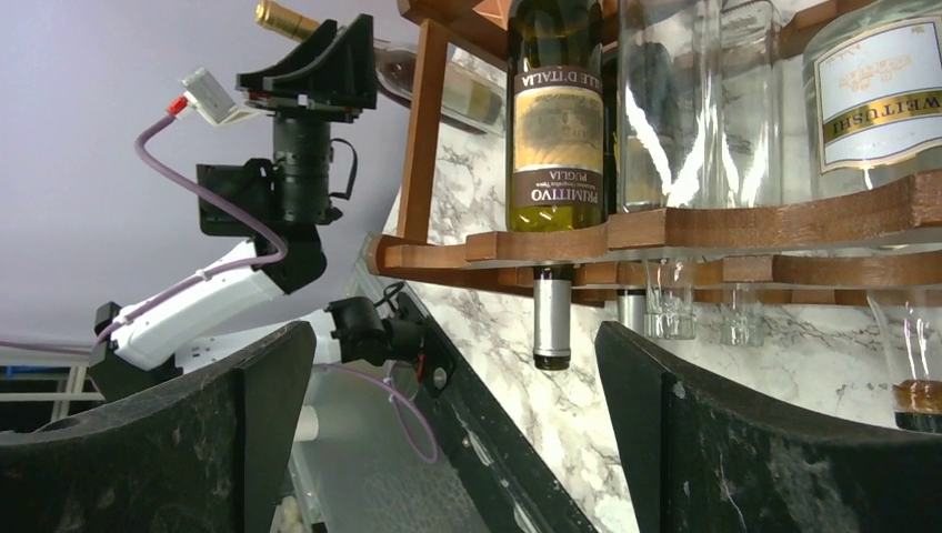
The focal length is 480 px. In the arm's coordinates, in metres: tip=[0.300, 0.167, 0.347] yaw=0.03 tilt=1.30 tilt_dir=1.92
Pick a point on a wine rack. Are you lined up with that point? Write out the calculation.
Wine rack: at (888, 215)
Where the gripper would land if lowered vertically: (806, 372)
Error right in the picture ≈ 0.098 m
Error up in the picture ≈ 0.028 m
Picture right, in the arm's axes = (cos(yaw), sin(yaw)) = (cos(0.03), sin(0.03)) = (1.000, 0.030)
Picture up, in the arm's axes = (-sin(yaw), cos(yaw)) = (-0.030, 1.000)
Move = error right · picture right + error up · picture up = 0.098 · (1.000, 0.030) + 0.028 · (-0.030, 1.000) = (0.097, 0.031) m
New position = tip + move = (0.300, 0.167) + (0.097, 0.031) = (0.397, 0.198) m
Distance to move = √(0.097² + 0.031²) = 0.102 m
Lined up (within 0.02 m)? 0.102 ≥ 0.02, so no
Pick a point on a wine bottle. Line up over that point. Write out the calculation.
Wine bottle: at (554, 27)
Where the gripper would land if lowered vertically: (806, 372)
Error right in the picture ≈ -0.064 m
Error up in the picture ≈ 0.246 m
Picture right, in the arm's axes = (cos(yaw), sin(yaw)) = (cos(0.03), sin(0.03)) = (1.000, 0.030)
Picture up, in the arm's axes = (-sin(yaw), cos(yaw)) = (-0.030, 1.000)
Move = error right · picture right + error up · picture up = -0.064 · (1.000, 0.030) + 0.246 · (-0.030, 1.000) = (-0.071, 0.244) m
New position = tip + move = (0.300, 0.167) + (-0.071, 0.244) = (0.229, 0.411) m
Distance to move = √((-0.071)² + 0.244²) = 0.254 m
Lined up to begin with (within 0.02 m)? 0.254 ≥ 0.02, so no
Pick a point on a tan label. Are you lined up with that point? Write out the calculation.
Tan label: at (558, 100)
Where the gripper would land if lowered vertically: (806, 372)
Error right in the picture ≈ -0.068 m
Error up in the picture ≈ 0.187 m
Picture right, in the arm's axes = (cos(yaw), sin(yaw)) = (cos(0.03), sin(0.03)) = (1.000, 0.030)
Picture up, in the arm's axes = (-sin(yaw), cos(yaw)) = (-0.030, 1.000)
Move = error right · picture right + error up · picture up = -0.068 · (1.000, 0.030) + 0.187 · (-0.030, 1.000) = (-0.074, 0.185) m
New position = tip + move = (0.300, 0.167) + (-0.074, 0.185) = (0.226, 0.352) m
Distance to move = √((-0.074)² + 0.185²) = 0.199 m
Lined up (within 0.02 m)? 0.199 ≥ 0.02, so no
